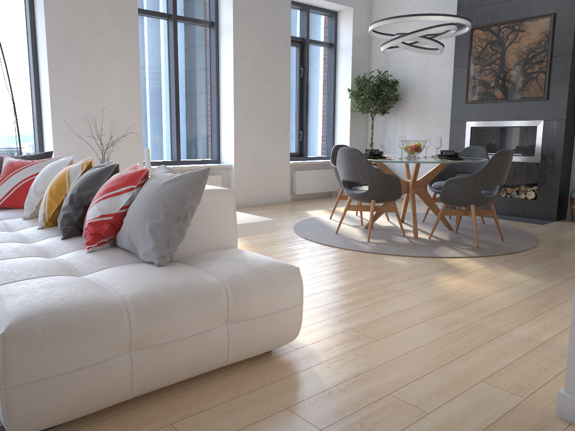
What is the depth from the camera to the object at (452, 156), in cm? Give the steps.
Opposite edges: (437, 155), (464, 158)
Real span parallel to the image plane ≈ 25.7 cm
Span in the image = sqrt((464 - 437)^2 + (158 - 155)^2) = 27 px
Focal length ≈ 500 px
Depth = focal length * real span / span in the image = 500 * 25.7 / 27 = 475.9 cm
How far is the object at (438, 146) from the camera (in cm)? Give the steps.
Opposite edges: (436, 136), (436, 157)
Real span parallel to the image plane ≈ 21.3 cm
Span in the image = 157 - 136 = 21 px
Depth = focal length * real span / span in the image = 500 * 21.3 / 21 = 507.1 cm
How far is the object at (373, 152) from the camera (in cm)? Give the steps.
Opposite edges: (365, 152), (383, 152)
Real span parallel to the image plane ≈ 20.2 cm
Span in the image = 383 - 365 = 18 px
Depth = focal length * real span / span in the image = 500 * 20.2 / 18 = 561.1 cm
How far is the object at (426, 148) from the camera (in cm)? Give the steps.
Opposite edges: (428, 136), (425, 160)
Real span parallel to the image plane ≈ 25.8 cm
Span in the image = sqrt((428 - 425)^2 + (160 - 136)^2) = 24 px
Depth = focal length * real span / span in the image = 500 * 25.8 / 24 = 537.5 cm
